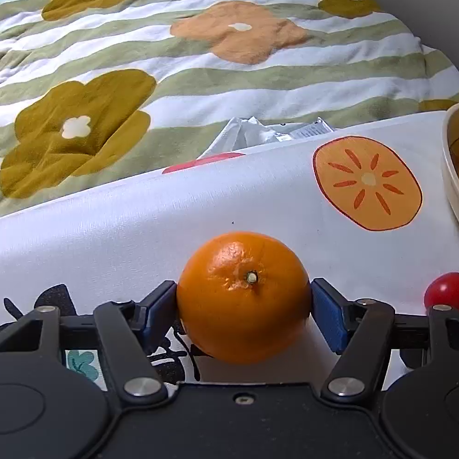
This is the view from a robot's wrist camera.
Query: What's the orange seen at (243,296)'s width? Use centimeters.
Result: 5.4 cm
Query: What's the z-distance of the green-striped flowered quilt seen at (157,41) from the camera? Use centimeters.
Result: 61.6 cm
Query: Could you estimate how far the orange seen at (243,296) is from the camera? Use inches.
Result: 4.9 in
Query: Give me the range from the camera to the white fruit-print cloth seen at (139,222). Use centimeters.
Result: 20.0 cm
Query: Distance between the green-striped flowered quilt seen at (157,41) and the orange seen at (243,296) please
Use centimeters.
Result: 63.6 cm
